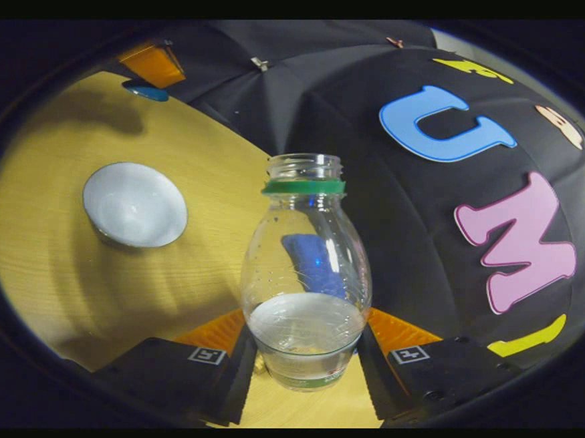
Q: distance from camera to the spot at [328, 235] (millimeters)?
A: 87 mm
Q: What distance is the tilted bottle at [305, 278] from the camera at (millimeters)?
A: 84 mm
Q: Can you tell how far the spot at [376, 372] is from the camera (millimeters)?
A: 66 mm
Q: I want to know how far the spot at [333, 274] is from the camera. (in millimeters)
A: 84 mm
